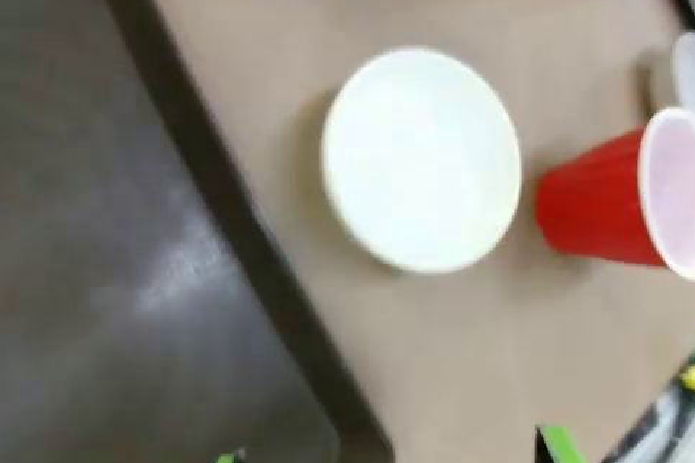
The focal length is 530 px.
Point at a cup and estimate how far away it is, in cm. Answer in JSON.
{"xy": [640, 201], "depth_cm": 25.0}
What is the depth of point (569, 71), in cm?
37.6
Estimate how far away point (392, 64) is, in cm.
25.6
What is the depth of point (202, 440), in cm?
25.2
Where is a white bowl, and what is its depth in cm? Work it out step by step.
Position in the image: (418, 147)
Edge pixels: (345, 85), (498, 238)
Size in the image = √((498 − 345)² + (238 − 85)²) = 216 px
Real size ≈ 11.2 cm
Depth = focal length × real size ÷ size in the image = 530 × 11.2 ÷ 216 = 27.5 cm
